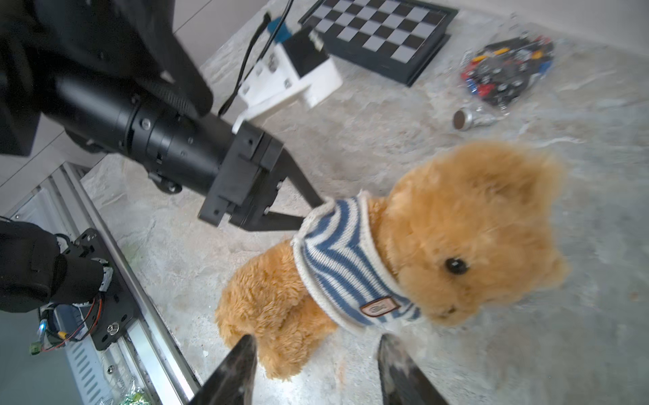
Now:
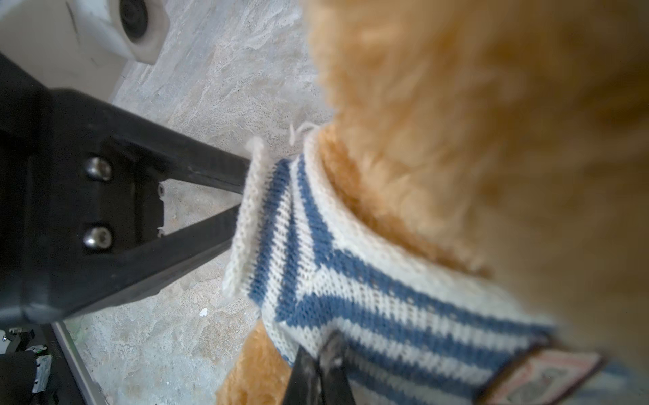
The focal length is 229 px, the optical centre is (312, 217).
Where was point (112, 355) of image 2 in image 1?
[164, 280]
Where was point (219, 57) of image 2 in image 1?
hidden
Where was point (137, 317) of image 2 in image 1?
[189, 260]
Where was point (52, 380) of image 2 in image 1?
[112, 286]
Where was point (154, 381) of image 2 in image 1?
[199, 303]
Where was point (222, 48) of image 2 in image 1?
hidden
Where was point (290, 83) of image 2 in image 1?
[331, 143]
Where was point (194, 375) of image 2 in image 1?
hidden
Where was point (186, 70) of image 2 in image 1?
hidden
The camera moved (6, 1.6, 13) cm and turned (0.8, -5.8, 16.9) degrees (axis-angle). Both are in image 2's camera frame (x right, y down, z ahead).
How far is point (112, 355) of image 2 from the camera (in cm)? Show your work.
In image 1: (164, 280)
Lens distortion: small, but non-square pixels can throw off triangulation
Depth ≈ 24.7 cm
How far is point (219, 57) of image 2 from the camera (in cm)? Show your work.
In image 1: hidden, so can't triangulate
Depth ≈ 31.3 cm
